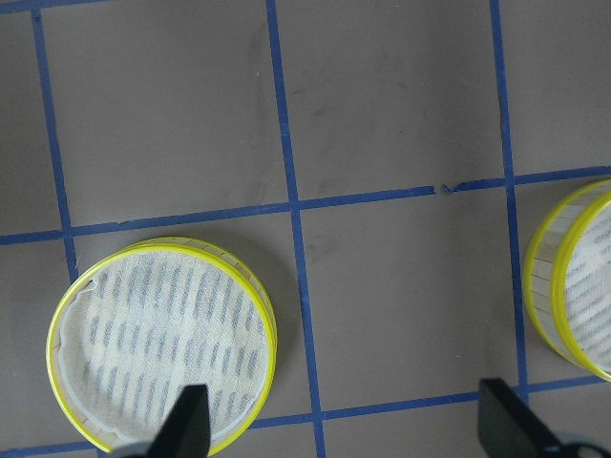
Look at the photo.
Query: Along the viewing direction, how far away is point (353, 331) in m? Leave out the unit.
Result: 0.493
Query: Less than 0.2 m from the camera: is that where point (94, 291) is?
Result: no
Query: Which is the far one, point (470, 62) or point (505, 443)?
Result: point (470, 62)
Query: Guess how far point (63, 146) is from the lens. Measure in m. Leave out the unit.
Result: 0.466
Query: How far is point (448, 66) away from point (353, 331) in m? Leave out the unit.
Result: 0.306
